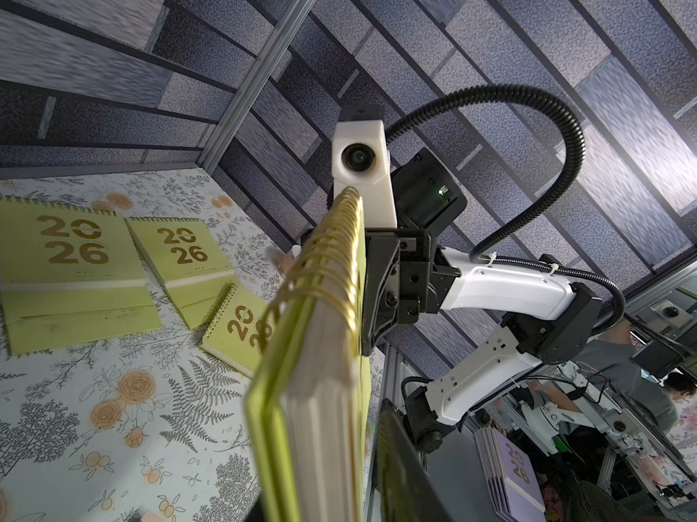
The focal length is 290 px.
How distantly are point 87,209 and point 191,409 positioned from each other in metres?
0.331

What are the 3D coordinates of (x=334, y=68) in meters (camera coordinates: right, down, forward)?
(-0.035, -0.445, 0.719)

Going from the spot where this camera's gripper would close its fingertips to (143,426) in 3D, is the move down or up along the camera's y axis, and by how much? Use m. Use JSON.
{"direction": "down", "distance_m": 0.130}

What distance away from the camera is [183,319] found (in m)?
0.460

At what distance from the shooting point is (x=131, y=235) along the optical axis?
481 millimetres

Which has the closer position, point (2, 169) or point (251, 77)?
point (2, 169)

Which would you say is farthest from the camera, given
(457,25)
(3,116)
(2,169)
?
(457,25)

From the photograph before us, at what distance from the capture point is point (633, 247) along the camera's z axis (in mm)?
698

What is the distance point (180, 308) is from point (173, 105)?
42.8 centimetres

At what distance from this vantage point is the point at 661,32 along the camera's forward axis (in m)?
0.577

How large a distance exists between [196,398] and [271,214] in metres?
0.557

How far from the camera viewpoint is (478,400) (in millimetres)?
516

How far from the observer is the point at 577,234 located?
0.714 meters

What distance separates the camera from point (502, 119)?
67.7cm

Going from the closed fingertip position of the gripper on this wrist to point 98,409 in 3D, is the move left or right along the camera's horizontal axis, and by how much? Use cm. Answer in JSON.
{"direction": "left", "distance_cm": 27.4}

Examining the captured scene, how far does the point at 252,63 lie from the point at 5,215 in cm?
58.5

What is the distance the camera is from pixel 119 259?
431 mm

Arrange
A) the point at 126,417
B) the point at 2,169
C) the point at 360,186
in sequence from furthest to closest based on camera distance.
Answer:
the point at 2,169 > the point at 126,417 > the point at 360,186

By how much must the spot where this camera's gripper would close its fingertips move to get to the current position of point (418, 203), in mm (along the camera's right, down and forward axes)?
(67, -100, 180)

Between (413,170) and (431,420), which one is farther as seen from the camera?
(431,420)

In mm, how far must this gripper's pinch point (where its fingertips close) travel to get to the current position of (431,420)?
526

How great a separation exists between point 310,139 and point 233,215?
0.911 ft

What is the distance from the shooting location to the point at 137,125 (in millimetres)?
580

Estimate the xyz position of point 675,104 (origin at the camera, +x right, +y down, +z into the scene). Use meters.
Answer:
(0.661, -0.298, 0.604)

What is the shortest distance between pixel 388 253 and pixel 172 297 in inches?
16.28

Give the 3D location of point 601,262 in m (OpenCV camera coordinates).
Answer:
(0.609, 0.003, 0.721)

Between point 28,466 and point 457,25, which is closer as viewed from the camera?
point 28,466
